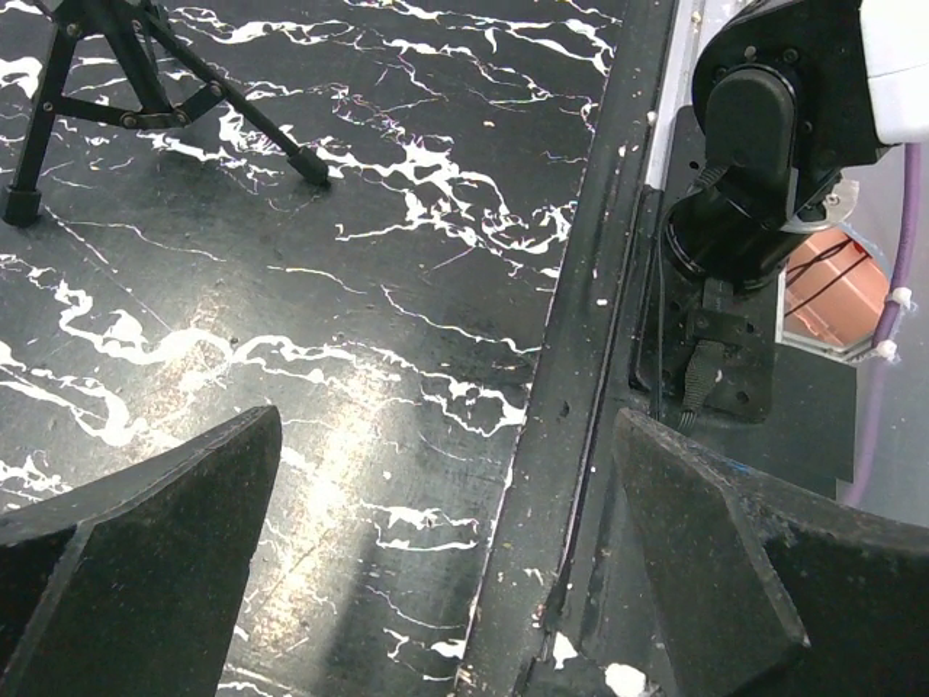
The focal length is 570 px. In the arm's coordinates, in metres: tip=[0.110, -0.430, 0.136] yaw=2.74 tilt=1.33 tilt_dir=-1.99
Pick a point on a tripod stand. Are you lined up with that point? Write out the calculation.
Tripod stand: at (118, 28)
Spot straight below the gripper: (429, 508)
Gap right in the image ≈ -0.148 m
Gap up in the image ≈ 0.195 m
Image right, in the arm's axes = (cos(yaw), sin(yaw)) = (cos(2.74), sin(2.74)) = (-0.920, 0.391)
Image up, in the arm's axes = (-sin(yaw), cos(yaw)) = (-0.391, -0.920)
Move = gap right × image right + gap up × image up = -0.148 × (-0.920, 0.391) + 0.195 × (-0.391, -0.920) = (0.060, -0.237) m
Target = tip + move = (0.110, -0.430) + (0.060, -0.237) = (0.170, -0.667) m
Distance to move = √(0.060² + (-0.237)²) = 0.244 m
Lined up (within 0.02 m)? 0.244 ≥ 0.02, so no
